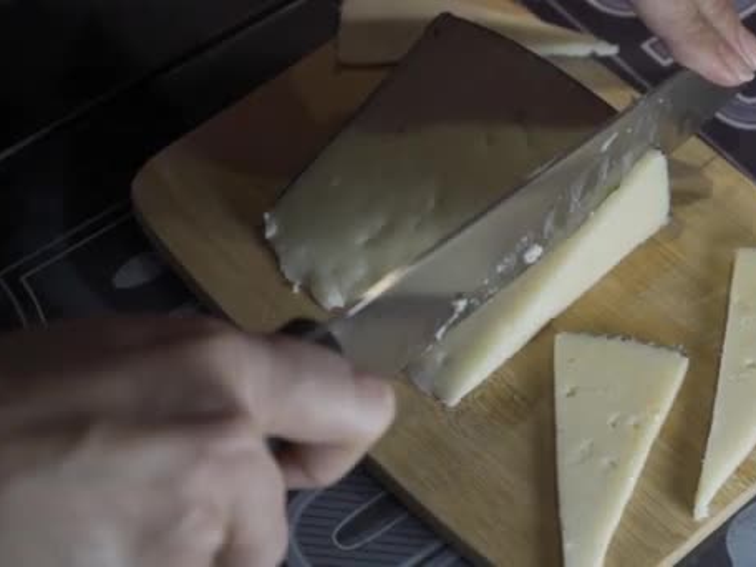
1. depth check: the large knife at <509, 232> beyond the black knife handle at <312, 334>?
yes
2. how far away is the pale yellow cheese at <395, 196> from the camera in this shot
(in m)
0.834
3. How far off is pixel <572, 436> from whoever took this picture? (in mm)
792
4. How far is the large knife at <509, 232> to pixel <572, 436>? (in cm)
8.1
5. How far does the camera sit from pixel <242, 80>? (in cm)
92.3
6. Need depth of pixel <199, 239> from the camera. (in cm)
85.5
